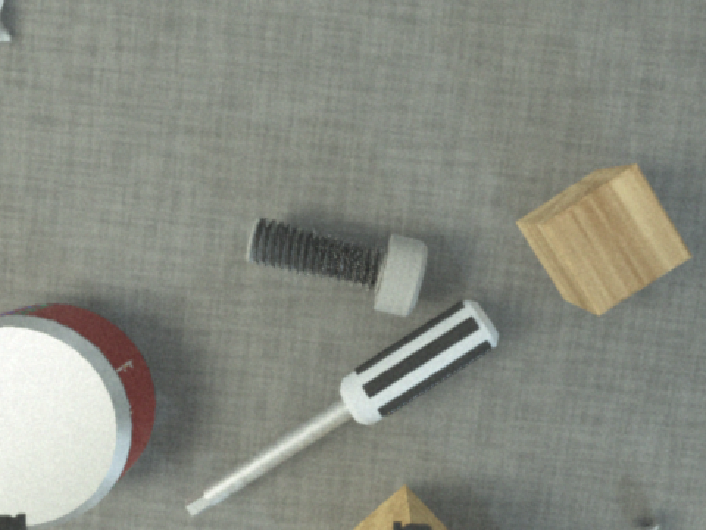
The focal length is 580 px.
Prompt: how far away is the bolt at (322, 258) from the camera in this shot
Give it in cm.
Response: Maybe 22.5 cm.

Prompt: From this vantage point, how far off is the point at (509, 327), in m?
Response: I'd estimate 0.251 m.

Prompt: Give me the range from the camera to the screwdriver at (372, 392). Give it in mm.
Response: 230 mm.

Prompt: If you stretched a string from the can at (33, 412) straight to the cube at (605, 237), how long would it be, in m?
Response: 0.221 m

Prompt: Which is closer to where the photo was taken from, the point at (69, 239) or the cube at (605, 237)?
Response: Pretty sure it's the cube at (605, 237).

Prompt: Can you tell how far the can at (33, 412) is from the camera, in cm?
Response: Around 22.2 cm.

